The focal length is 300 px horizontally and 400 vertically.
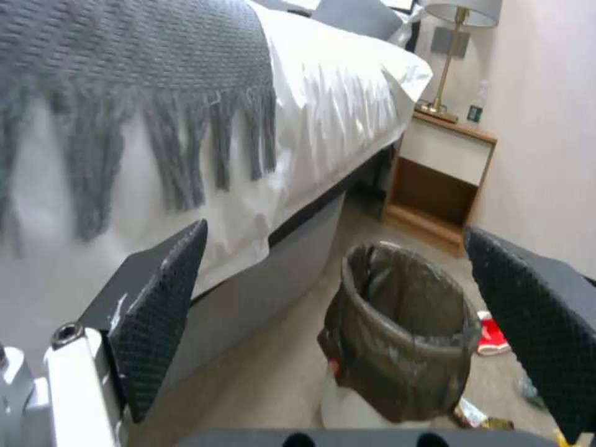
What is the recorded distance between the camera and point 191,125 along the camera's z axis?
0.320 m

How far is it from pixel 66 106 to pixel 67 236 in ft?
0.240

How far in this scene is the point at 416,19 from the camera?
1.466 meters

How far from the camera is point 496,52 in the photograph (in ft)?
4.562

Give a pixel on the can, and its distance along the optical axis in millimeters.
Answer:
(400, 329), 422 millimeters

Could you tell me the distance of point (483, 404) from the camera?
29.10 inches

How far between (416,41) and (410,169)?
1.610ft

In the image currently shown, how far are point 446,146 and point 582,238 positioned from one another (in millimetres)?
766

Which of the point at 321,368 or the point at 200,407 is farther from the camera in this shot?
the point at 321,368

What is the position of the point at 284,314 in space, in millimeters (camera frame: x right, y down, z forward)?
(-33, 181, 821)

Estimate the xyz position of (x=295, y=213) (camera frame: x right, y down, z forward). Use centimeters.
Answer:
(-0.2, -2.0, 70.5)

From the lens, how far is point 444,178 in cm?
149.2

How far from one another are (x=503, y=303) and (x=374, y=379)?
0.396 m

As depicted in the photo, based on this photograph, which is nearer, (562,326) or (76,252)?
(562,326)

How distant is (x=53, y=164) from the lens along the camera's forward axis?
215 millimetres

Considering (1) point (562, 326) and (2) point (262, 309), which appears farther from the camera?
(2) point (262, 309)

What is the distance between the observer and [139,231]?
0.949 ft

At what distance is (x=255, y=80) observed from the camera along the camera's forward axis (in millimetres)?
404
